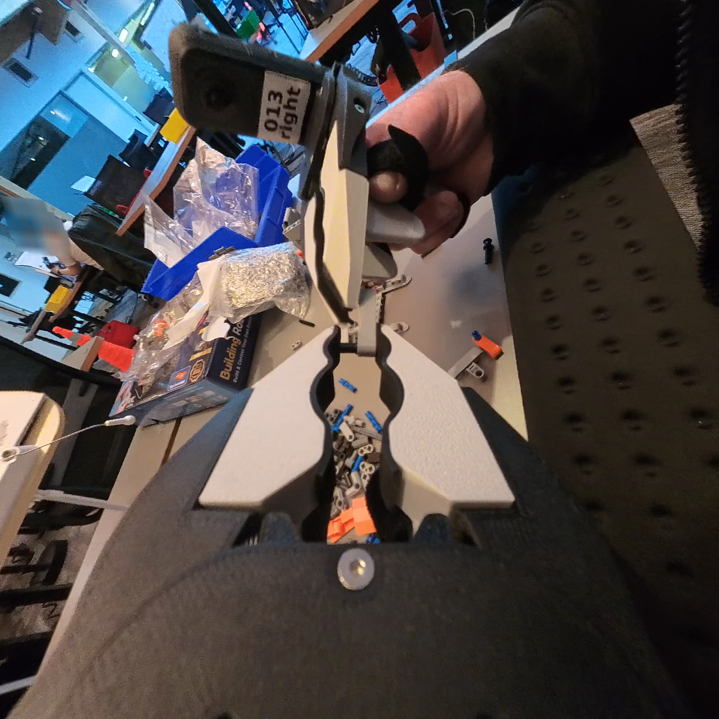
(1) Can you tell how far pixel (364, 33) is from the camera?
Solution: 1200mm
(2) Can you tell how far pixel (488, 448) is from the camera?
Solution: 74mm
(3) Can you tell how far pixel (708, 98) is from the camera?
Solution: 115mm
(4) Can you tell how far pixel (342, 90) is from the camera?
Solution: 156mm
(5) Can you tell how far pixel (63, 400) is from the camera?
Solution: 1141mm
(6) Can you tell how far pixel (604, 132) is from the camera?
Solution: 236mm
